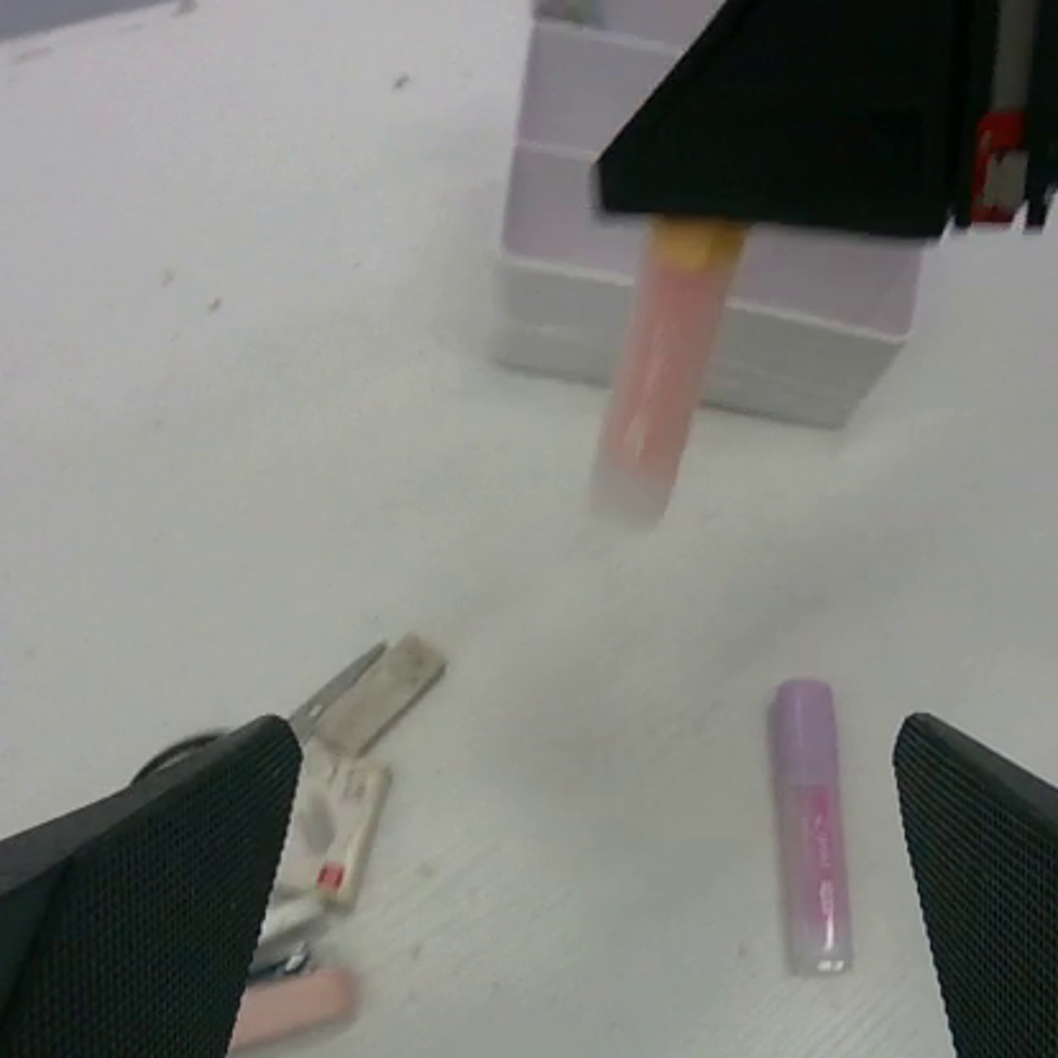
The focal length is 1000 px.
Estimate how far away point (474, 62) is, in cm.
57.2
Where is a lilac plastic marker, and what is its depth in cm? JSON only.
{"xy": [803, 709], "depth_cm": 42.1}
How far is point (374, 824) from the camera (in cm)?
36.9
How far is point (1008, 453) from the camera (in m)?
0.517
